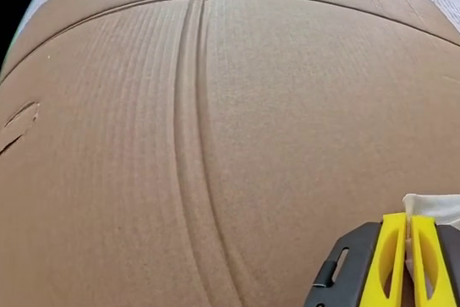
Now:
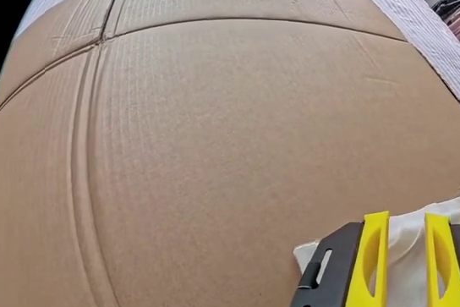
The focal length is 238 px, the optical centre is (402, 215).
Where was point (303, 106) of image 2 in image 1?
[396, 88]
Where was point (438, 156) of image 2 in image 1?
out of view
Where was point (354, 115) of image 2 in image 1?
[436, 104]
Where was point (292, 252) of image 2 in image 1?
[390, 201]
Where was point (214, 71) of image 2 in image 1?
[321, 42]
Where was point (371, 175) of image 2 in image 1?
[451, 155]
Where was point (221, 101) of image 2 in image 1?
[330, 67]
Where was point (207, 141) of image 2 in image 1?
[320, 95]
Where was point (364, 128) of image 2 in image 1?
[444, 116]
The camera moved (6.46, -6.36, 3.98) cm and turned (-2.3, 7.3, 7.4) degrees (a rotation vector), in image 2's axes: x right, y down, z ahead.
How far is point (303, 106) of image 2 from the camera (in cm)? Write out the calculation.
Match in image 1: (396, 88)
Lens distortion: too large to triangulate
Depth ≈ 32.1 cm
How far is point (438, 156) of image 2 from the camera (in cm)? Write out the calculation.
Match in image 1: out of view, so can't triangulate
Depth ≈ 49.7 cm
